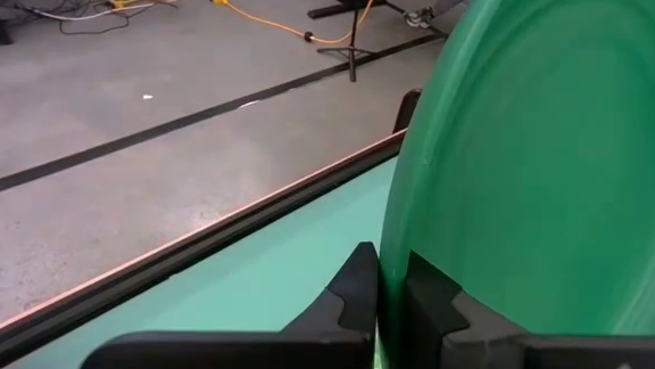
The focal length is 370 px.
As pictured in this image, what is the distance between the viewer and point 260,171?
1.626 meters

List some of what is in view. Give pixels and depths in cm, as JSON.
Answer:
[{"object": "dark frame rail", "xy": [208, 231], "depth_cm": 36.9}]

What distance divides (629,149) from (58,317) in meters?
0.396

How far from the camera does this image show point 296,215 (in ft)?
1.334

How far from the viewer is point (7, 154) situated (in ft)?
5.168

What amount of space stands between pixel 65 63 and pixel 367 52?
1.735 meters

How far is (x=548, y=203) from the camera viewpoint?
131 mm

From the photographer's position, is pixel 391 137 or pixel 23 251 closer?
pixel 391 137

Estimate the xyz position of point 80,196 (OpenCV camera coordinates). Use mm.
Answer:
(-956, 47, 1459)

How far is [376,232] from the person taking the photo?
40.0 centimetres

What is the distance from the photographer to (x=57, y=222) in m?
1.370

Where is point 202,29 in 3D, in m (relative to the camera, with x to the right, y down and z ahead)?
(-0.811, -1.015, 2.459)

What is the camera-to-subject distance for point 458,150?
0.110 meters

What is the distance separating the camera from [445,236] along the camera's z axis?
0.379ft

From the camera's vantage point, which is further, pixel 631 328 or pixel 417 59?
pixel 417 59

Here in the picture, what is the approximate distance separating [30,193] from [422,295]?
5.902 feet

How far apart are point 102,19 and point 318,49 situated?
139.0 cm

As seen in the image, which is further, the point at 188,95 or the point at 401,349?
the point at 188,95
